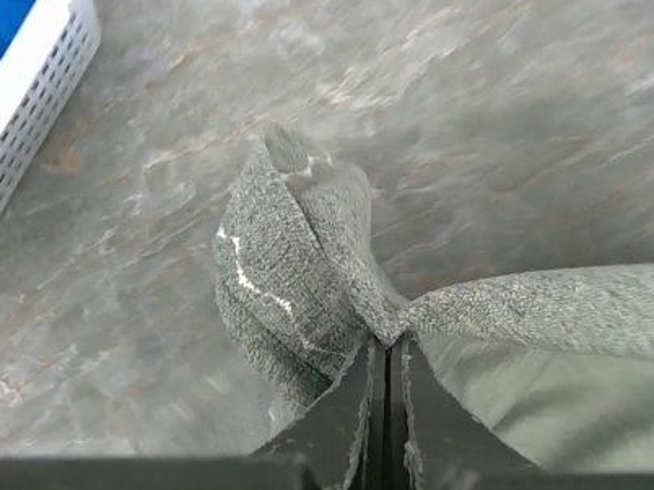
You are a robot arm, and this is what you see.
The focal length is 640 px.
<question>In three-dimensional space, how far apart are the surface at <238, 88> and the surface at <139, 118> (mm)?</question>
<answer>64 millimetres</answer>
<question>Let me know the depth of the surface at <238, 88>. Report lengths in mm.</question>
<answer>414 millimetres</answer>
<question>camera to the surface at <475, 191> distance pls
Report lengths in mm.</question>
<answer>388 millimetres</answer>
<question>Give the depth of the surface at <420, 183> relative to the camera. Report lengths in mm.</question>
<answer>393 millimetres</answer>
